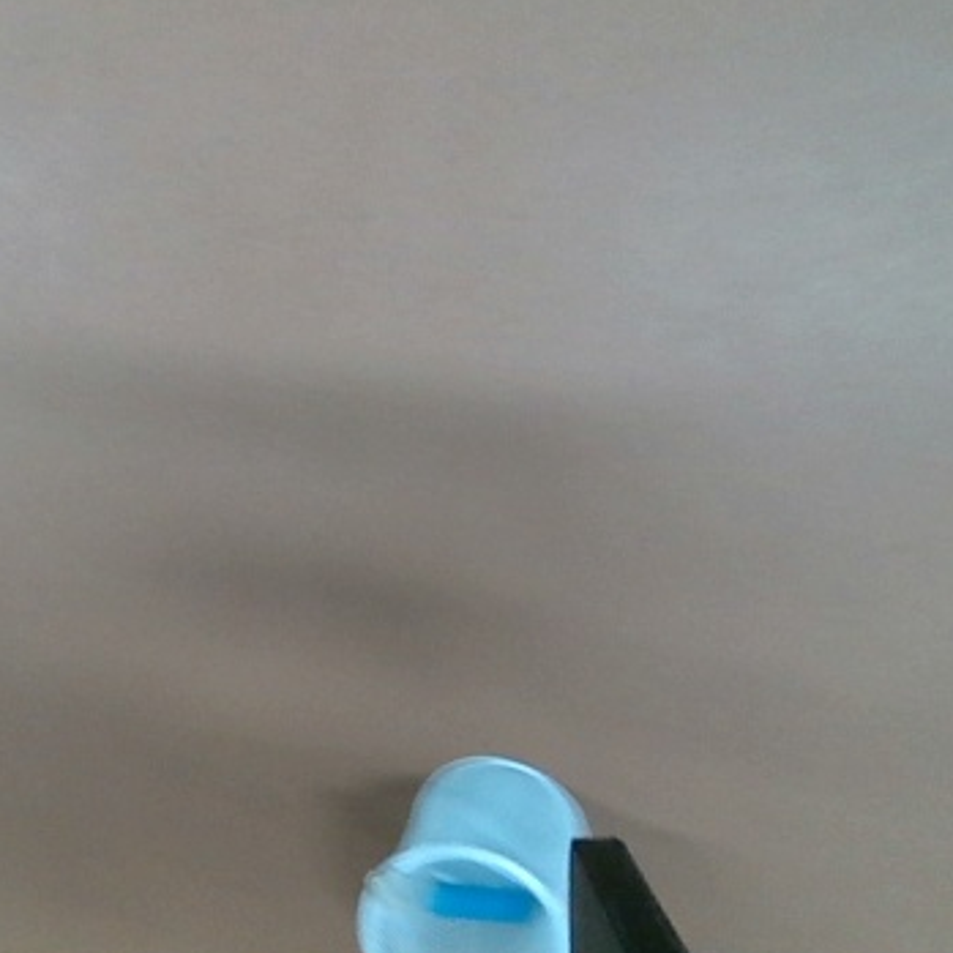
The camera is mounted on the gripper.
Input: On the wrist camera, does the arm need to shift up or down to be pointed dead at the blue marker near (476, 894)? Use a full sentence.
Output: In the camera picture, the jaws need to travel toward the blue marker near (476, 894) by going down.
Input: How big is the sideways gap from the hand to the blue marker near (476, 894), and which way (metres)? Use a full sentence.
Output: Laterally, the blue marker near (476, 894) lies away from the gripper tips by 0.081 m to the right.
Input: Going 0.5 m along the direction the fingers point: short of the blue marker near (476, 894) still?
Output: no
